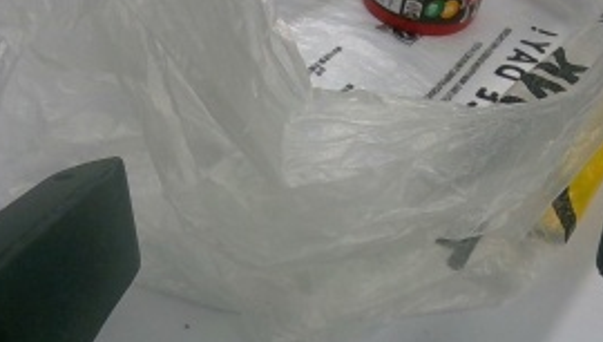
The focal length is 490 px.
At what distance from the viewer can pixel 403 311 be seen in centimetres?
15.2

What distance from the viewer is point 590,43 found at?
20.2 centimetres

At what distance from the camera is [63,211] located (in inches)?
2.89

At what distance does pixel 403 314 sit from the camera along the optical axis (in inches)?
5.97

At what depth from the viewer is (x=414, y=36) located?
247 mm

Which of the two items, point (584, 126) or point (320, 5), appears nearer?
point (584, 126)

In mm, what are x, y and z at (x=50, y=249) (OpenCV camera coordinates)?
(-35, 11, 69)

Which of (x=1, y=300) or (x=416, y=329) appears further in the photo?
(x=416, y=329)

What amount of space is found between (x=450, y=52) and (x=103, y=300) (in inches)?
8.17

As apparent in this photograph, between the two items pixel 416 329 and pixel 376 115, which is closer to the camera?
pixel 376 115

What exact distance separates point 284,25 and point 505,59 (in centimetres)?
11.2

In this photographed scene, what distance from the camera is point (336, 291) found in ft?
0.495

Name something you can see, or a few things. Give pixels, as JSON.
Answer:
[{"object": "plastic bag", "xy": [309, 146]}]

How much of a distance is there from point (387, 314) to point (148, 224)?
0.274ft

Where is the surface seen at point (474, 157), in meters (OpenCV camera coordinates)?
(0.037, -0.003, 0.100)

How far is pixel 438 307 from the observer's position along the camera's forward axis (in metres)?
0.153

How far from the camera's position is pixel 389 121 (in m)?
0.099

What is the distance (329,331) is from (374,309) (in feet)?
0.052
